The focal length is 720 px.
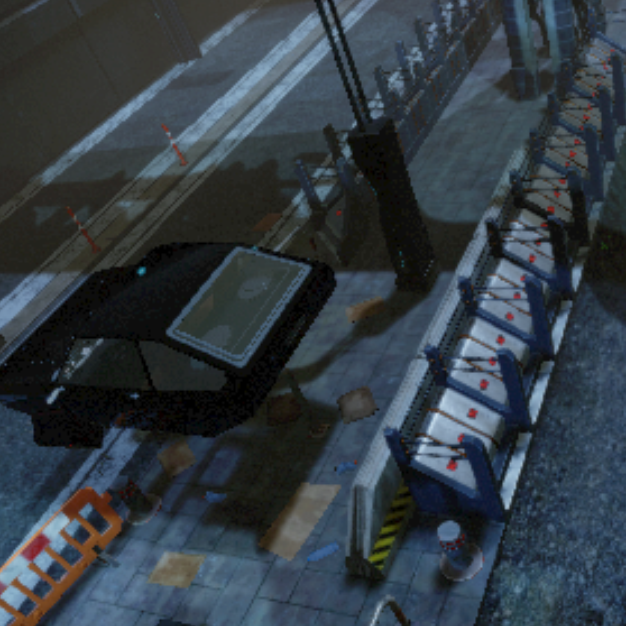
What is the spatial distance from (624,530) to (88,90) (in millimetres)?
19134

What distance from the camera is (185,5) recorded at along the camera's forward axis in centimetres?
2507

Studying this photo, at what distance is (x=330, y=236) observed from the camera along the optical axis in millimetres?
12598

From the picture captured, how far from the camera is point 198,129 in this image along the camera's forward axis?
63.6 ft

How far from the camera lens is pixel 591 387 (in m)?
8.79

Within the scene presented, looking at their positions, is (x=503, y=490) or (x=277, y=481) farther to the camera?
(x=277, y=481)

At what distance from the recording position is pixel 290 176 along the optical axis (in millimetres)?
15450

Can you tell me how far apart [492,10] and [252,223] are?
28.1 ft

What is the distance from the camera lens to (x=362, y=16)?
2234 centimetres

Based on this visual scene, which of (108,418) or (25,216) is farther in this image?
(25,216)

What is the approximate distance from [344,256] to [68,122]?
12.3 meters

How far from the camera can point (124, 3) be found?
23069 millimetres

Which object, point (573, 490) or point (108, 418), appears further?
point (108, 418)

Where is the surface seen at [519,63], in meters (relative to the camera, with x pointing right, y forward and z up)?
(4.10, 14.03, 4.78)

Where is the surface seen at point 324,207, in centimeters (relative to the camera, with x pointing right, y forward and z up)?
(33, 1302, 177)

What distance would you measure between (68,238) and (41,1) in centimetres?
748

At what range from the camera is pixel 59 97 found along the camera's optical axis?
69.6 ft

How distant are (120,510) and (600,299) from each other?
276 inches

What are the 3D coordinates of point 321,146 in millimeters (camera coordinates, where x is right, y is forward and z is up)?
(370, 16062, 3443)

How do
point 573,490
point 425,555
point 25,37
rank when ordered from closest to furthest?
1. point 425,555
2. point 573,490
3. point 25,37

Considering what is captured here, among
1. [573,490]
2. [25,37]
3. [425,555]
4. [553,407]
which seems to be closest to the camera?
[425,555]

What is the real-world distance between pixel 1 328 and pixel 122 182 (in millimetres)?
5062

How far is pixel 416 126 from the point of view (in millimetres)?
14375
